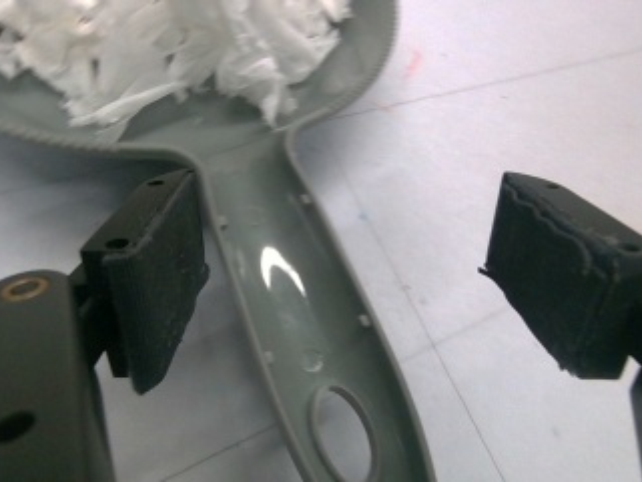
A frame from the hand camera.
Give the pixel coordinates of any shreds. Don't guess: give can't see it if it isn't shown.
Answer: <147, 51>
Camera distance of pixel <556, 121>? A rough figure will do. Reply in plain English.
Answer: The range from the camera to pixel <556, 121> is 8 inches.
